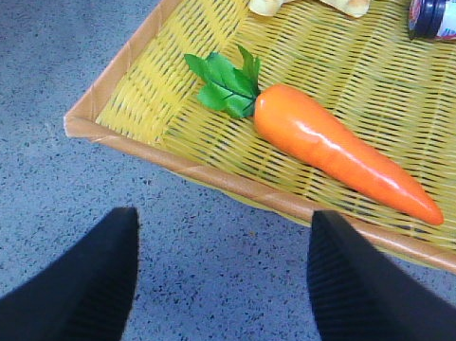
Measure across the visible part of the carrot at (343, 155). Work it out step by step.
True size ≈ 19.6 cm
Opposite edges: (192, 55), (442, 221)
Size in the image = √((442 − 192)² + (221 − 55)²) = 300 px
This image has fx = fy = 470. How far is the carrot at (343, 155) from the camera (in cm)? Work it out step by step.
Depth = focal length × true size ÷ size in the image = 470 × 19.6 ÷ 300 = 30.7 cm
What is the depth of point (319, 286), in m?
0.106
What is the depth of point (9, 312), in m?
0.069
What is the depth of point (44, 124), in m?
0.363
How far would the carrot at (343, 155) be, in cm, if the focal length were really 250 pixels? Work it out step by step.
Depth = focal length × true size ÷ size in the image = 250 × 19.6 ÷ 300 = 16.3 cm
